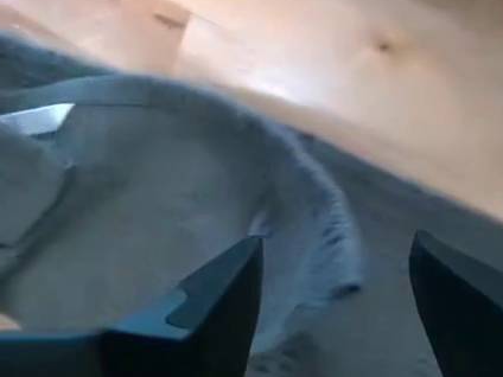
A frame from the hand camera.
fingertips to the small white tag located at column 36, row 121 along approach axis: 11.4 cm
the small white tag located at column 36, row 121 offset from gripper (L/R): Left by 15.9 cm
